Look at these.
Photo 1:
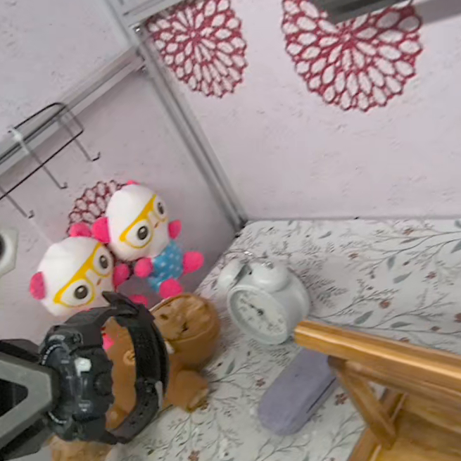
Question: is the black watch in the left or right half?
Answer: Left.

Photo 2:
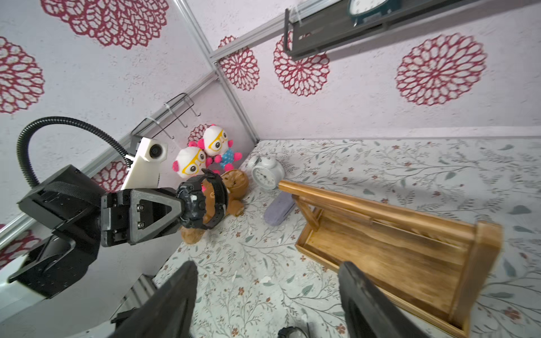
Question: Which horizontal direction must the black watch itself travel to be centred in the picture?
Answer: Right.

